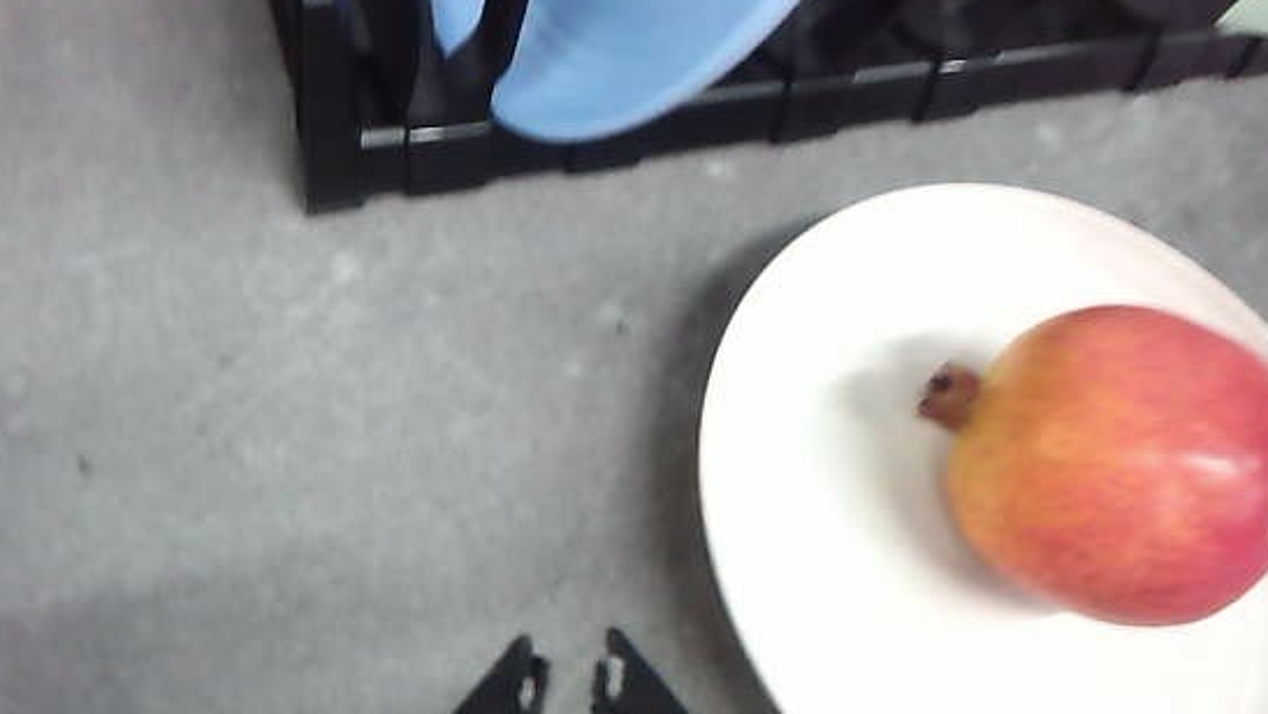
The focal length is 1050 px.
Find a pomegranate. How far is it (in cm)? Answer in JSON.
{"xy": [1120, 464], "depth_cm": 23.1}
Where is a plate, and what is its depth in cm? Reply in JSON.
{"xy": [842, 559], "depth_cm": 28.7}
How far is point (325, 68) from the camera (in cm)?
25.6
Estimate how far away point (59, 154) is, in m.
0.29
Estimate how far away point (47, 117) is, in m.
0.30
